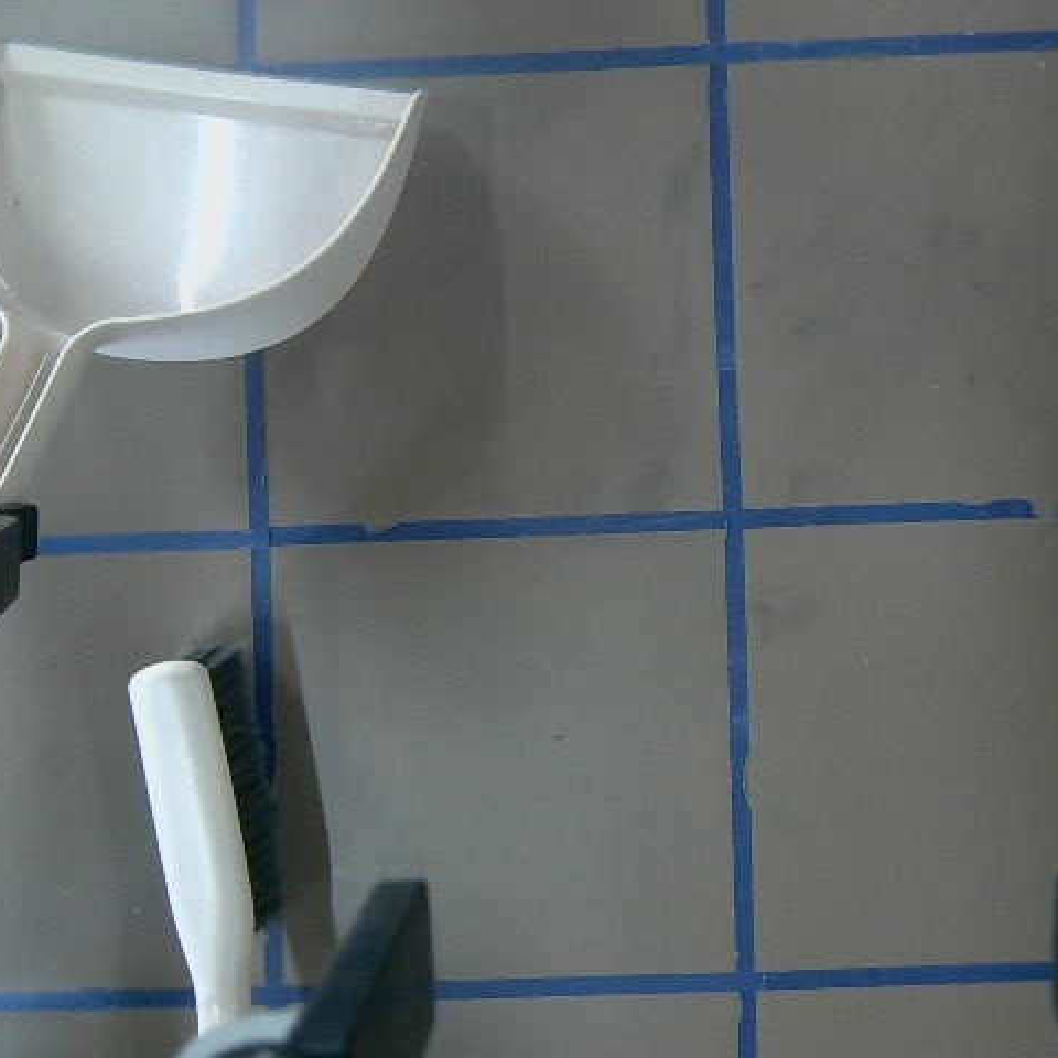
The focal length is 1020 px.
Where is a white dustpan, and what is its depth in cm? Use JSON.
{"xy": [150, 210], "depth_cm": 51.8}
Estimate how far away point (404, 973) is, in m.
0.13
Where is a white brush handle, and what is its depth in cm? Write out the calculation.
Position in the image: (175, 706)
Opposite edges: (159, 851), (241, 836)
Size in the image = √((241 - 159)² + (851 - 836)²) = 83 px
Physical size ≈ 3.8 cm
Distance from the camera = focal length · physical size / size in the image = 1020 · 3.8 / 83 = 46.7 cm
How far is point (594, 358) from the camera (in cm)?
52.1
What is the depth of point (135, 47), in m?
0.53
